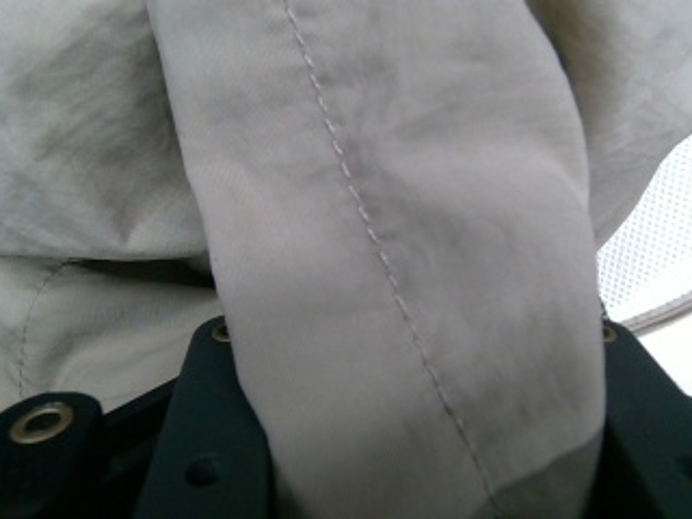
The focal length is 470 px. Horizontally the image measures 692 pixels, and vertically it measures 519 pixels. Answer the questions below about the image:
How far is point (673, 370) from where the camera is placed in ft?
1.016

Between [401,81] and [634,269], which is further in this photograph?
[634,269]

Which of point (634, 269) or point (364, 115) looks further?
point (634, 269)

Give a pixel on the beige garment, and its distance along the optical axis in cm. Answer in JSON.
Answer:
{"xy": [388, 217], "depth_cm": 6.6}

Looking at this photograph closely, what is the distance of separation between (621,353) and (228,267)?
0.063 m

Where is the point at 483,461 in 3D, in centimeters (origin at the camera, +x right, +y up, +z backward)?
(1.8, -2.6, -6.0)

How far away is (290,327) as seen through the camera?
6.4cm

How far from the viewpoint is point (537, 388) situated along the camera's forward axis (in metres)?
0.061

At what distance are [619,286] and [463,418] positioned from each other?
0.289 meters

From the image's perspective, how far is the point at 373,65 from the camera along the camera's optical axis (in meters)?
0.069

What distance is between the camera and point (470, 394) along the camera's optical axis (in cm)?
6.1

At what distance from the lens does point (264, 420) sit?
0.206 feet

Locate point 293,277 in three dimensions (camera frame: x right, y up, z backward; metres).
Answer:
(-0.007, -0.003, -0.065)

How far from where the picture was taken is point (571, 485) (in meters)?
0.059

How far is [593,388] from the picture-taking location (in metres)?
0.061

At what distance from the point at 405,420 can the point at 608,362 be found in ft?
0.119

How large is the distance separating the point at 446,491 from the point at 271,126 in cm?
5.6
